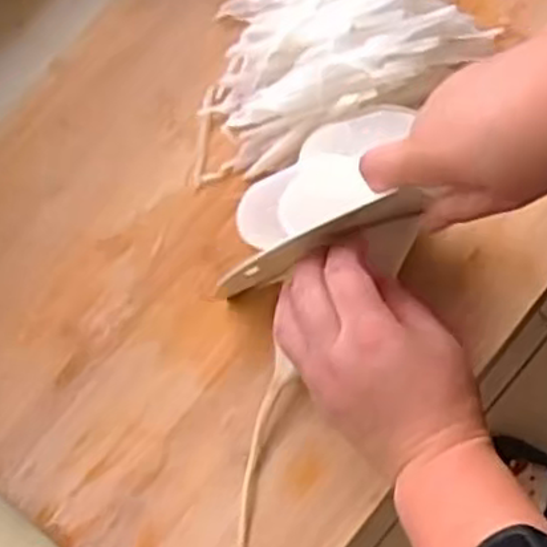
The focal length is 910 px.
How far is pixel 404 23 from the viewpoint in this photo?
53.8cm

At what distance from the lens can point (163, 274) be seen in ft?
1.82

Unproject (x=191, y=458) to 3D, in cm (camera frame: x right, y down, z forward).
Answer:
(-4.5, 10.8, 53.7)

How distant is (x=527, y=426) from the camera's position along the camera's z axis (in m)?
1.22

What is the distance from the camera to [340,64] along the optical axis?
52.9 centimetres

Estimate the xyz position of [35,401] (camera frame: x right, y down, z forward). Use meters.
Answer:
(-0.137, 0.076, 0.561)

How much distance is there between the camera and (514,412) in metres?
1.23

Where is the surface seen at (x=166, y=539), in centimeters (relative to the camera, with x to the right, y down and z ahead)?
(-5.9, 15.2, 52.9)

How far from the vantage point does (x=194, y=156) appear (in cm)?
58.0

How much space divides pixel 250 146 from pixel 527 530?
0.30 metres

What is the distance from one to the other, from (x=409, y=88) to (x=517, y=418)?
80.4 cm

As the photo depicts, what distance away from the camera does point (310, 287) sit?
0.46m

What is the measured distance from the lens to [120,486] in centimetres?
53.8

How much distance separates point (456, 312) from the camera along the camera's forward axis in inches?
20.65

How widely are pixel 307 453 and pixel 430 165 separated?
0.20m

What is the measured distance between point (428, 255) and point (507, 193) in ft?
0.41

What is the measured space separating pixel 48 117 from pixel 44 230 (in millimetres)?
73
